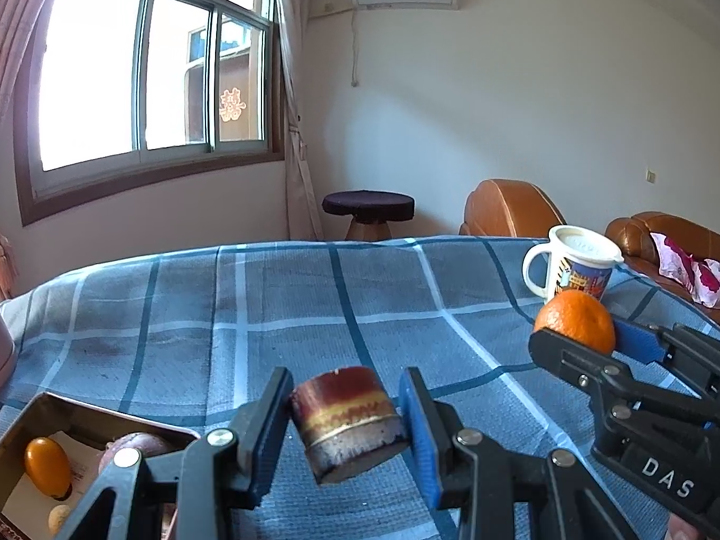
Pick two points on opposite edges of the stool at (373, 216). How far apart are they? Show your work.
Real size ≈ 49.3 cm
Edge pixels: (335, 216), (413, 216)
Apparent size = 413 - 335 = 78 px
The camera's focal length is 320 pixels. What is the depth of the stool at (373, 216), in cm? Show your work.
Depth = focal length · real size / apparent size = 320 · 49.3 / 78 = 202.3 cm
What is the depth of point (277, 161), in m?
2.091
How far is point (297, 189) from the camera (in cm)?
224.9
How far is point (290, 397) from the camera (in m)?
0.104
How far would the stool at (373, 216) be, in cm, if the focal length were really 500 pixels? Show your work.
Depth = focal length · real size / apparent size = 500 · 49.3 / 78 = 316.0 cm
